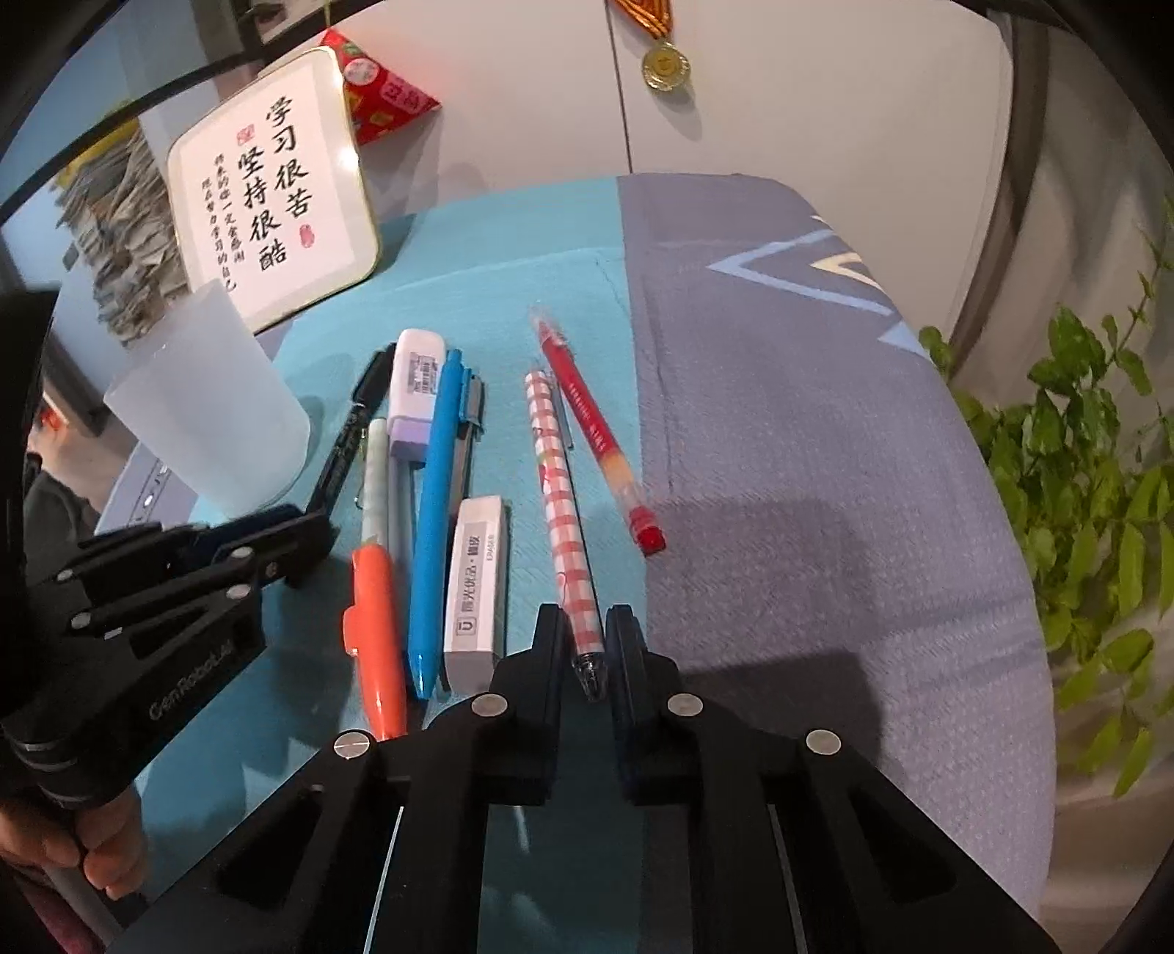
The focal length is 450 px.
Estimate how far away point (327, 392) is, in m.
0.22
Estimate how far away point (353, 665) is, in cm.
13.0
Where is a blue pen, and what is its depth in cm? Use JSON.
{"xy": [425, 610], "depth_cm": 12.3}
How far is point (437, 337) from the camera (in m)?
0.20
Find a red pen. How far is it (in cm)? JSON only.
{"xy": [646, 531], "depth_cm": 13.8}
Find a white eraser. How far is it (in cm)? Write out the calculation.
Pixel: (475, 614)
Edge pixels: (447, 593), (505, 597)
Size in the image = √((505 − 447)² + (597 − 593)²) = 58 px
Physical size ≈ 1.7 cm
Depth = focal length × physical size ÷ size in the image = 450 × 1.7 ÷ 58 = 13.2 cm
